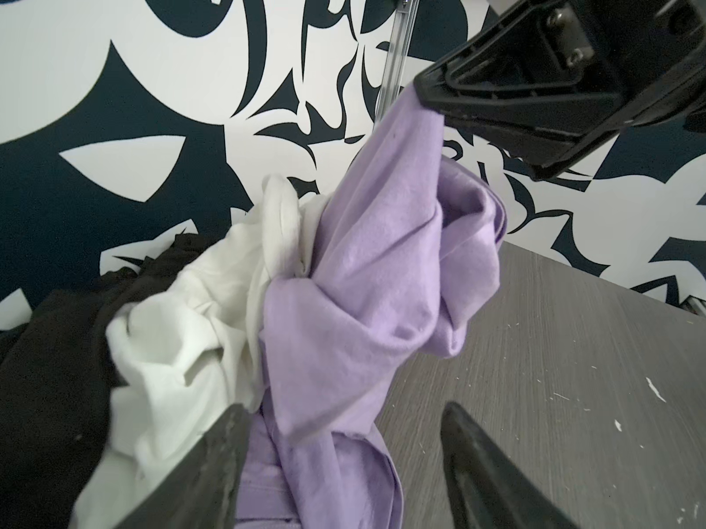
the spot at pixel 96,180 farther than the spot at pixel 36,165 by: 0.041 meters
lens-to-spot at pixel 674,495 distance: 0.296 meters
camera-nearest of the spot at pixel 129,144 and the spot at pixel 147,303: the spot at pixel 147,303
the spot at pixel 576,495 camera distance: 0.277 meters
